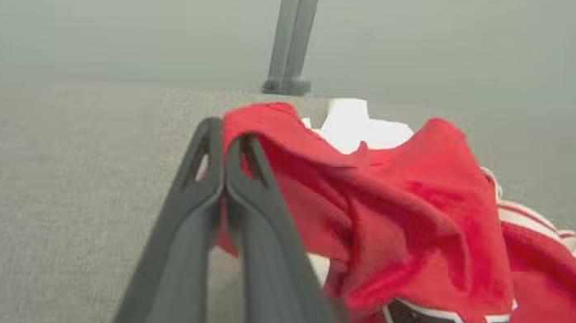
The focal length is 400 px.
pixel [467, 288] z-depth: 8.2 in
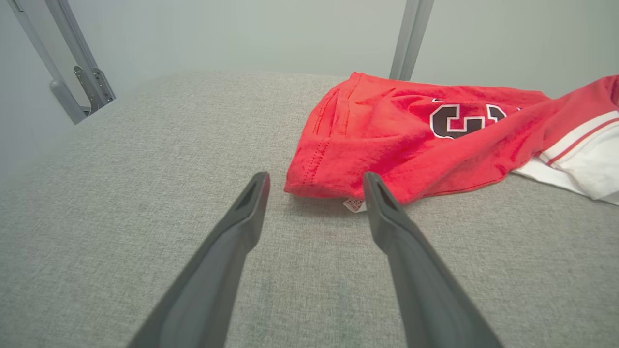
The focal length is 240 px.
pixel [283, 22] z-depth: 25.0 in
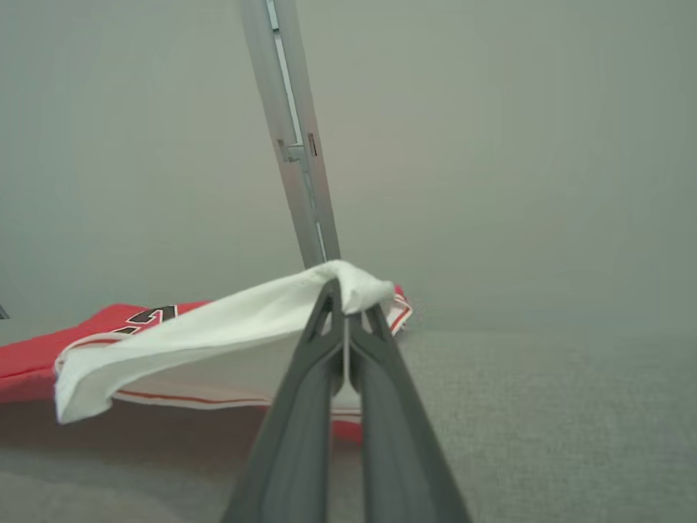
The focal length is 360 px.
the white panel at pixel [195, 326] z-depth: 5.8 in
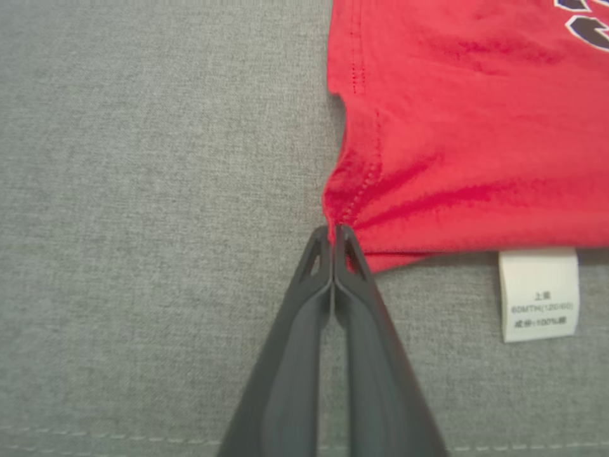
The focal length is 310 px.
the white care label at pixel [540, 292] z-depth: 4.0 in
